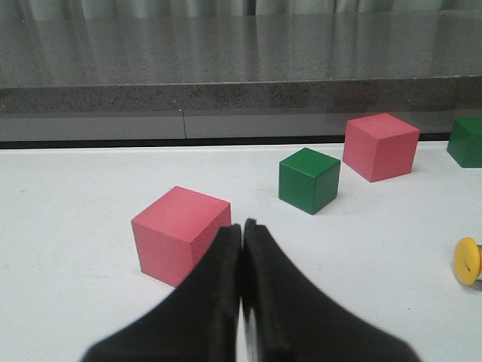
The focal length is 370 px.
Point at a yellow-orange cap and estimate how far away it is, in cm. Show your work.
Location: (468, 258)
Edges: (467, 237), (467, 284)
Size in pixels = 284 - 237 = 47 px
True size ≈ 3.8 cm
Distance from the camera = focal length * true size / size in pixels = 370 * 3.8 / 47 = 29.9 cm
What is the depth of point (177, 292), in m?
0.08
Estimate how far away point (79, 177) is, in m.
0.49
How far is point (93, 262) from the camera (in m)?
0.36
